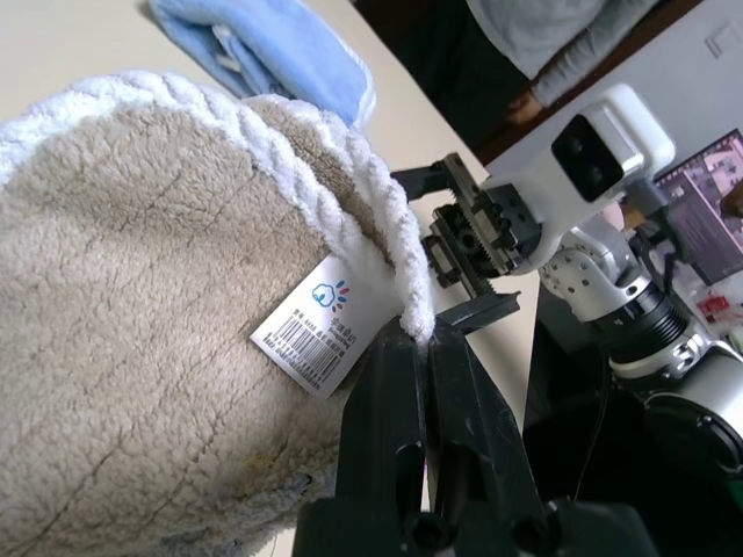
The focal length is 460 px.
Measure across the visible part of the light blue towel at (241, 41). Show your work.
Physical span ≈ 18.5 cm
Endpoints: (158, 20), (369, 74)
Span in pixels = √((369 − 158)² + (74 − 20)²) = 218 px
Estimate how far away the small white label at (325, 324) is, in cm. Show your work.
Physical span ≈ 4.1 cm
Endpoints: (285, 371), (362, 282)
Span in pixels = √((362 − 285)² + (371 − 282)²) = 118 px
Depth = focal length × physical span ÷ span in pixels = 460 × 4.1 ÷ 118 = 16.0 cm
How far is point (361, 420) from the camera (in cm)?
10.6
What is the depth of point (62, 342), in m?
0.143
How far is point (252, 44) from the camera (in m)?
0.328
